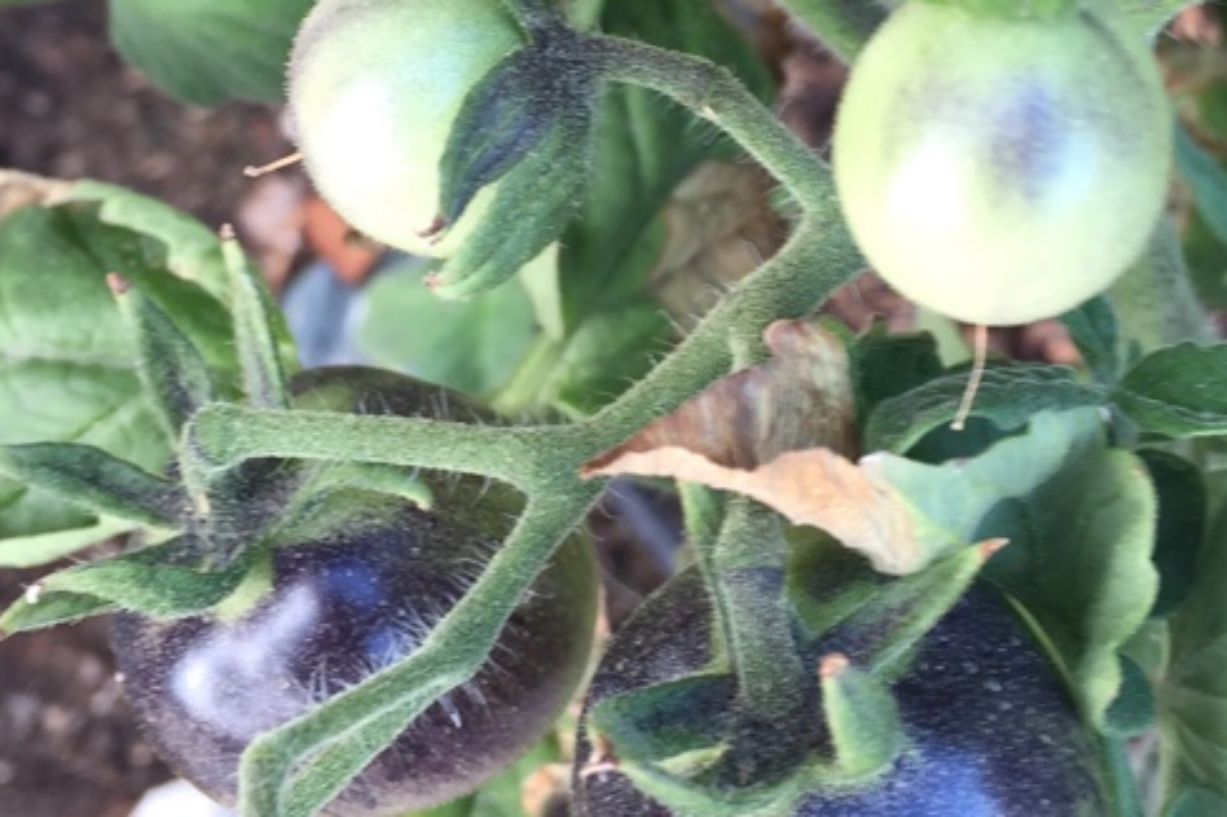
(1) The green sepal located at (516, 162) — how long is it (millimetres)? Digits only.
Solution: 22
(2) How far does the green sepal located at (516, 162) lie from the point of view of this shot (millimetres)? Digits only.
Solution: 232
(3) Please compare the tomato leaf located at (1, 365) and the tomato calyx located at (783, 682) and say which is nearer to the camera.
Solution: tomato calyx
